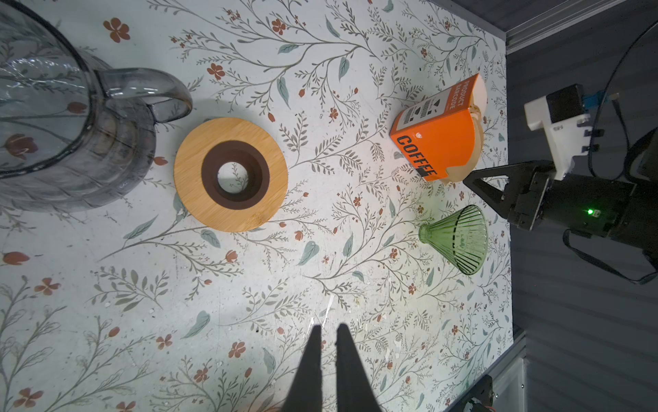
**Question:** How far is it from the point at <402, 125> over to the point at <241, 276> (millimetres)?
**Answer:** It comes to 283 mm.

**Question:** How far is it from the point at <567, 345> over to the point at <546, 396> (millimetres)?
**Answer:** It comes to 165 mm.

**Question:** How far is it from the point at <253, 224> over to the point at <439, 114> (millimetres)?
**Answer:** It comes to 253 mm.

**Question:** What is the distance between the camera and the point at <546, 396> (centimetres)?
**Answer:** I'd say 62.4 cm.

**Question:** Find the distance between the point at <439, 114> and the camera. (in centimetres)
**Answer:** 28.8 cm.

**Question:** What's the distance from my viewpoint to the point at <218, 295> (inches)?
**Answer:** The camera is 9.2 in from the point at <218, 295>.

